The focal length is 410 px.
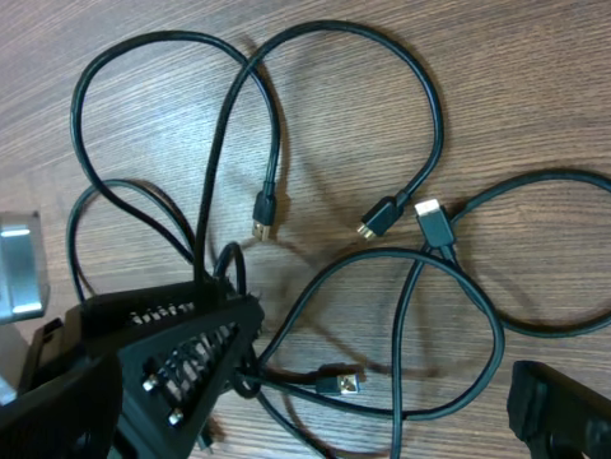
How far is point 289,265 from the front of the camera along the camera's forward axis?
0.280m

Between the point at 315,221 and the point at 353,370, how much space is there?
0.332 ft

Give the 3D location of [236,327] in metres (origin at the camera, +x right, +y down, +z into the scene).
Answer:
(-0.034, 0.048, 0.205)

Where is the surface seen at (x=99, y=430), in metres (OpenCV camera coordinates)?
(-0.043, 0.042, 0.087)

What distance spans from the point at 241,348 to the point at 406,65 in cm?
17.5

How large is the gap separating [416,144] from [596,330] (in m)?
0.135

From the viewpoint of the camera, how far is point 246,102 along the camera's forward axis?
27.5cm

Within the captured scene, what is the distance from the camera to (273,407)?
30.4cm

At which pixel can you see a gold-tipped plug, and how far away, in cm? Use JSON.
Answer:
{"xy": [345, 380], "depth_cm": 27.1}

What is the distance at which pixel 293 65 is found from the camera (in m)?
0.256

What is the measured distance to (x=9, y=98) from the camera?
0.386 meters

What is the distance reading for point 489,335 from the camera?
0.750 feet

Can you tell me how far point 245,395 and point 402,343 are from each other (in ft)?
0.415

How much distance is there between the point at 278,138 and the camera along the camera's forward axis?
0.265 meters

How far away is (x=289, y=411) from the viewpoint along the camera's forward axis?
300 millimetres

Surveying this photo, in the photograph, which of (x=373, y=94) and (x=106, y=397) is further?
(x=373, y=94)

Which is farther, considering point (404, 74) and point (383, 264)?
point (383, 264)
